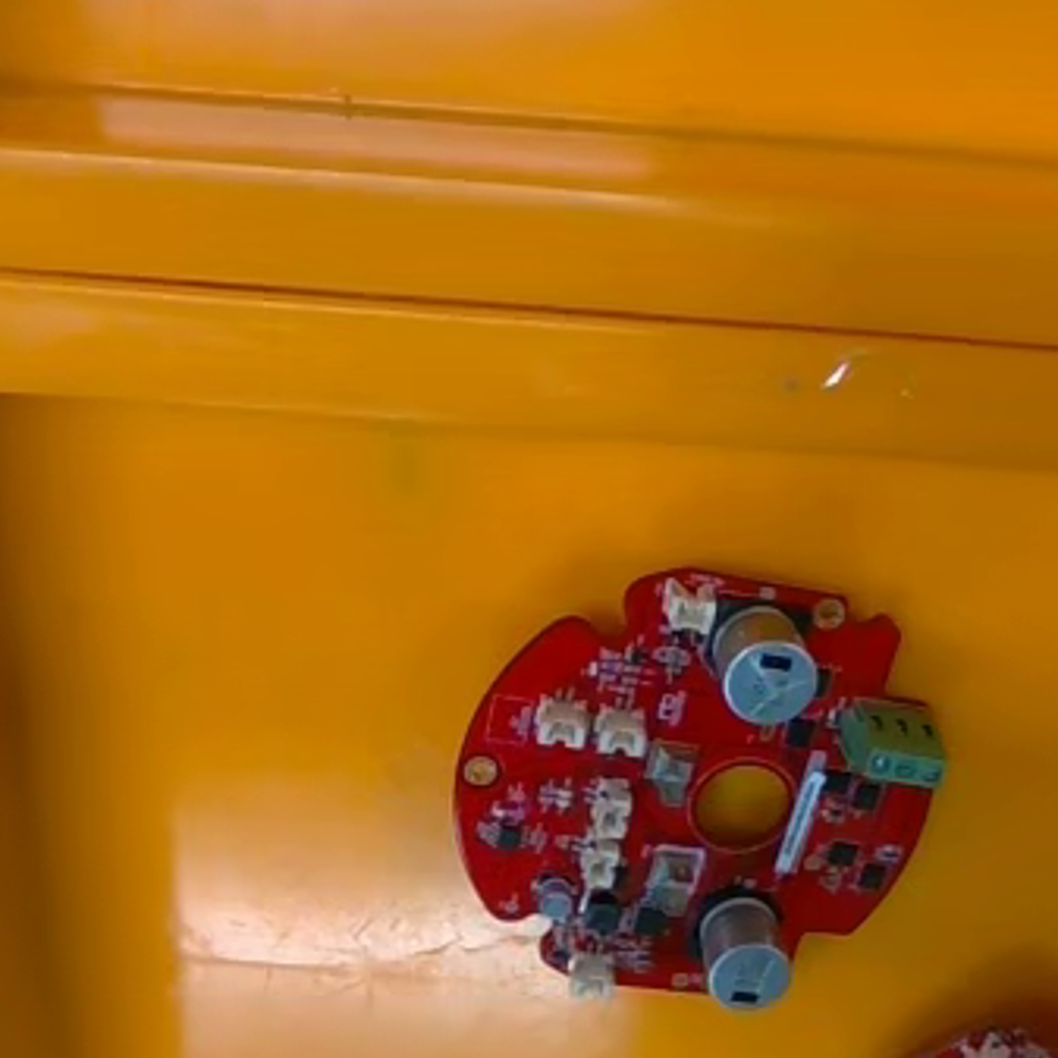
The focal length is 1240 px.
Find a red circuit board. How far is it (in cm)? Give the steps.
Location: (522, 820)
Edge pixels: (456, 828), (840, 748)
Span in pixels = √((840 − 456)² + (828 − 748)²) = 392 px
Physical span ≈ 7.4 cm
Depth = focal length × physical span ÷ span in pixels = 1240 × 7.4 ÷ 392 = 23.4 cm
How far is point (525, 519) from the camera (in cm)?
22.6
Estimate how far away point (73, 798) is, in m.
0.249
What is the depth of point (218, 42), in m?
0.200
